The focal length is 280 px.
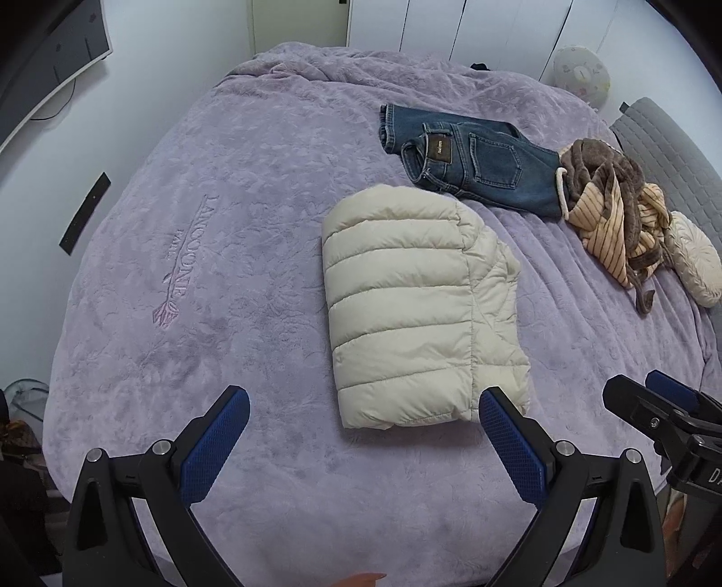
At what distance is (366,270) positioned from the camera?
30.8 cm

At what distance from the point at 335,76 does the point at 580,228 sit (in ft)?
2.77

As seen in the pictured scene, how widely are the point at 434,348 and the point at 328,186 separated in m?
0.36

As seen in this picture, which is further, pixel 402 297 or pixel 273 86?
pixel 273 86

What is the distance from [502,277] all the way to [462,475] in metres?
0.26

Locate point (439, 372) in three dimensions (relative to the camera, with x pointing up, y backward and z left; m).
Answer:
(-0.062, -0.260, -0.074)

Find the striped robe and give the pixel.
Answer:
(618, 208)

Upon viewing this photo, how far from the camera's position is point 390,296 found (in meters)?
0.29

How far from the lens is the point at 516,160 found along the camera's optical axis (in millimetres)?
499

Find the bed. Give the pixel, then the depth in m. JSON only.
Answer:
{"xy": [253, 280], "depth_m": 0.378}

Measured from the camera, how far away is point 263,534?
24.6 cm

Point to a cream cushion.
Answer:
(695, 267)

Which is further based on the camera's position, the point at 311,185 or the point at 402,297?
the point at 311,185

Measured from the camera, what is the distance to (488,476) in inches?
11.51

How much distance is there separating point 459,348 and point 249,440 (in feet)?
0.89

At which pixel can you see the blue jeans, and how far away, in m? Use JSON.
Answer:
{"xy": [469, 158], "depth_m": 0.493}

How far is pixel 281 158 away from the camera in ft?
1.62

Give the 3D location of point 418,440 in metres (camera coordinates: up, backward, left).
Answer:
(-0.166, -0.318, -0.070)

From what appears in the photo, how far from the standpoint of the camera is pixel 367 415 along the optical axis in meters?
0.26

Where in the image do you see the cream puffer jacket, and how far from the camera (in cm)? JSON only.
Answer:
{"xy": [419, 316], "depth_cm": 28.2}

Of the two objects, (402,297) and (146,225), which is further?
(146,225)

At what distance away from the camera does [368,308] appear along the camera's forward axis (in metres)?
0.29
